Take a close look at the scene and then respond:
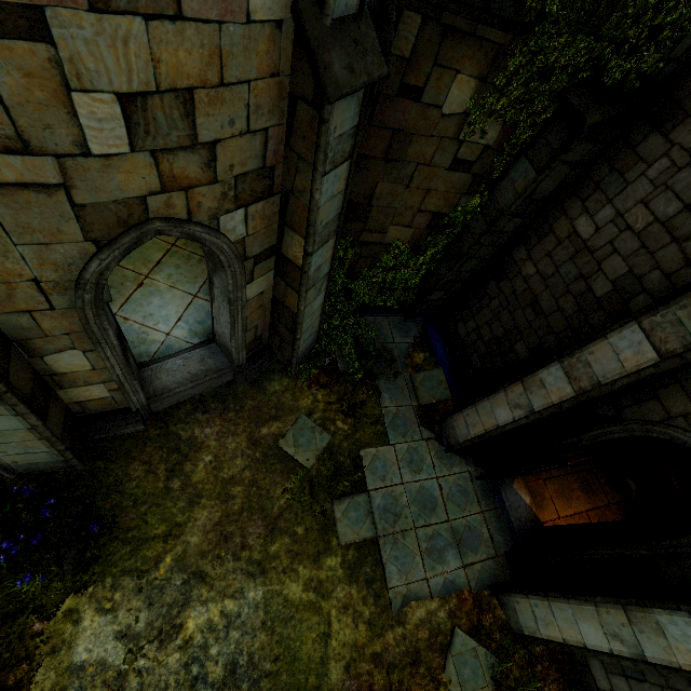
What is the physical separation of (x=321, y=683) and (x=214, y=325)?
5.98 meters

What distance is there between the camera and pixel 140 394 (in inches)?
227

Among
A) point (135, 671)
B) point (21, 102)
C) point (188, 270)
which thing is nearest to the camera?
point (21, 102)

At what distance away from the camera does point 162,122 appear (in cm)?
288

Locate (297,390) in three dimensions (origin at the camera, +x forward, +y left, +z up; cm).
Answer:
(738, 103, -96)

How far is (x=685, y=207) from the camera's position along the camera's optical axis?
456 cm

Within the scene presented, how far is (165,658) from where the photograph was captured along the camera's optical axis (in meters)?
4.81

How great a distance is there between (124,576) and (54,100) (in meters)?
5.90

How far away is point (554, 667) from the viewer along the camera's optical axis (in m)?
5.81

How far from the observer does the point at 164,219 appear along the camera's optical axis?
3516 millimetres

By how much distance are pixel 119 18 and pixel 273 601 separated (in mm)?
7094

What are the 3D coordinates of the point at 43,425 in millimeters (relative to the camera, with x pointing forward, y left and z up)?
(4375, 3821, -1019)

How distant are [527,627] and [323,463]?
4321 mm

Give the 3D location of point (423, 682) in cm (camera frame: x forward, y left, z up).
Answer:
(527, -119, -515)

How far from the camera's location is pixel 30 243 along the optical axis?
123 inches

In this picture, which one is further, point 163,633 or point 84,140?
point 163,633

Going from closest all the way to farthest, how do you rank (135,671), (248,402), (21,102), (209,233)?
1. (21,102)
2. (209,233)
3. (135,671)
4. (248,402)

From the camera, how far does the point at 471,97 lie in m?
5.18

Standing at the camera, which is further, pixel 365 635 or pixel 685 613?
pixel 365 635

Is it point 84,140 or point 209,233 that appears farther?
point 209,233

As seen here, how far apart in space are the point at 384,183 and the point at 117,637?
8033 mm

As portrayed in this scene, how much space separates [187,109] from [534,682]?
879cm

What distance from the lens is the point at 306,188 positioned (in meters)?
4.19
